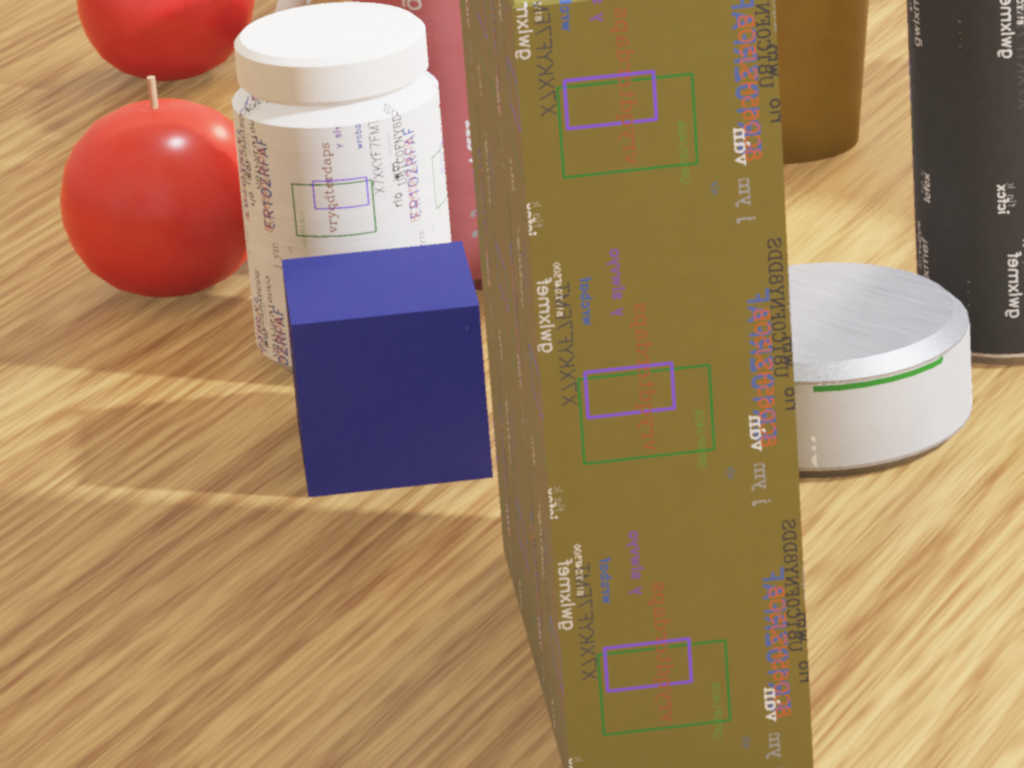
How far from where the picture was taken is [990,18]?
3.934ft

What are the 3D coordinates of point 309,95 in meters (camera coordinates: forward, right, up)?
(1.231, -0.059, 0.084)

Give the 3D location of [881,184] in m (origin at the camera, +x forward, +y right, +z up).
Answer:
(1.395, 0.123, 0.066)

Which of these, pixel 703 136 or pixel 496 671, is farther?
pixel 496 671

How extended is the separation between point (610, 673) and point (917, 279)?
0.26 meters

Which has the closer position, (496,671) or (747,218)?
(747,218)

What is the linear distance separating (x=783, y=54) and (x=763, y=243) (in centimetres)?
44.5

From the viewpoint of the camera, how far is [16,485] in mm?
1214

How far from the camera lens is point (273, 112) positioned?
1.24 m

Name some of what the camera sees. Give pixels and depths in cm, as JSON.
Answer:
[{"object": "cube", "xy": [387, 368], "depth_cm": 117.9}]

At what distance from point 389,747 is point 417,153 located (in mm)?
257

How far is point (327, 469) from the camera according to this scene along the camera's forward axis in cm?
118.8

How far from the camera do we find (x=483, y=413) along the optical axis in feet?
3.89

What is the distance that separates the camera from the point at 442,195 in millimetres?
1264

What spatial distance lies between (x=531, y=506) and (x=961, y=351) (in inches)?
7.78

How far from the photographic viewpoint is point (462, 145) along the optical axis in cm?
130.7

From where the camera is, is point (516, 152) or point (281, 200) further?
point (281, 200)

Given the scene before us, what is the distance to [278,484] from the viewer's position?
1.20 metres
